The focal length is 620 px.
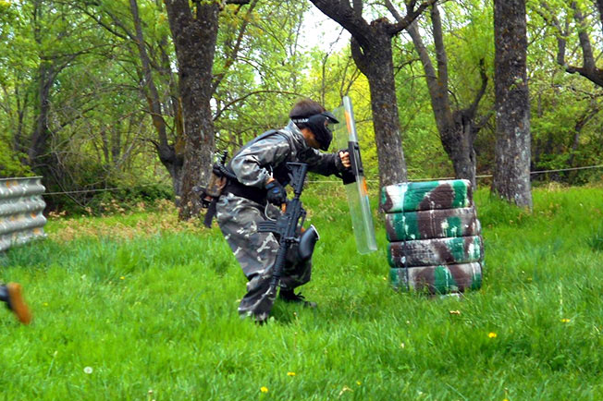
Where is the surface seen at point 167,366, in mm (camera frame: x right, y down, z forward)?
(-784, 974, 3663)

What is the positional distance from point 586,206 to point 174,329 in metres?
8.35

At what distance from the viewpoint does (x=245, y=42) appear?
766 inches

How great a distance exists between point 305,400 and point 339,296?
279cm

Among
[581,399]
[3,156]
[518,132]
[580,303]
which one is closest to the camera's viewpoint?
[581,399]

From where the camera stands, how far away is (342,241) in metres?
8.92

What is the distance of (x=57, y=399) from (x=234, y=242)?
230 cm

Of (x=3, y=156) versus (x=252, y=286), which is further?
(x=3, y=156)

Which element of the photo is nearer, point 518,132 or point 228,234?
point 228,234

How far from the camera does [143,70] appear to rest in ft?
61.2

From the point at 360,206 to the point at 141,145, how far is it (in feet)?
51.0

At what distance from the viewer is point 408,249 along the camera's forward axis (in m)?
5.66

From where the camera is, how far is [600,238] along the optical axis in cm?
731

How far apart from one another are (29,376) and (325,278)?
3998 millimetres

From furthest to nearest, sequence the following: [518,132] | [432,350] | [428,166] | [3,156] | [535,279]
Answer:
[428,166], [3,156], [518,132], [535,279], [432,350]

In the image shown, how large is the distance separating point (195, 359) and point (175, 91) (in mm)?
16108

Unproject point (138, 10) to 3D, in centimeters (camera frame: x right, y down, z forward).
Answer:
(-504, -587, 1902)

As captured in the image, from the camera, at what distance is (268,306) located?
4.99 meters

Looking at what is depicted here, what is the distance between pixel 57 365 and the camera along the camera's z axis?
3.74 m

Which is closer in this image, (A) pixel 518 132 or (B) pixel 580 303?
(B) pixel 580 303

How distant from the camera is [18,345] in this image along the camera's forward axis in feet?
13.3

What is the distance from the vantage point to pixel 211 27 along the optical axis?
11.7m

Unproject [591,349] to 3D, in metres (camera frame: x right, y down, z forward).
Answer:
(1.71, 0.88, 3.65)
